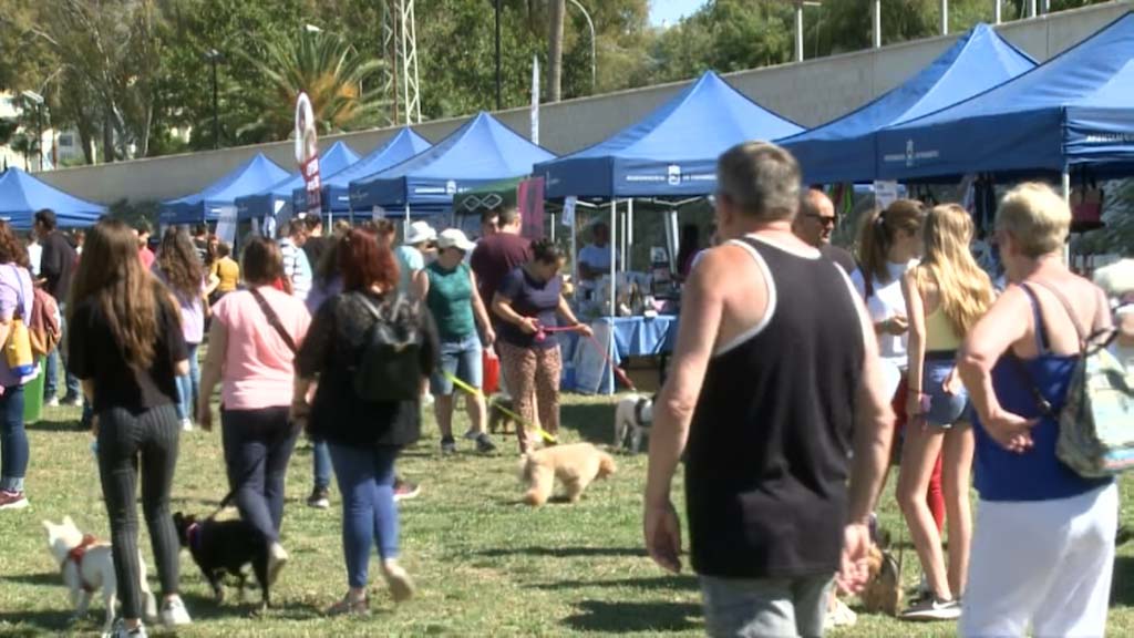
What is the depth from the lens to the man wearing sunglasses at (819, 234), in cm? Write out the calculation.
Opposite edges: (819, 188), (848, 275)
Actual span across the line of sight ≈ 33.8 cm
Span in the image = √((848 - 819)² + (275 - 188)²) = 92 px
Focal length ≈ 1710 px
Depth = focal length × actual span / span in the image = 1710 × 33.8 / 92 = 628.2 cm
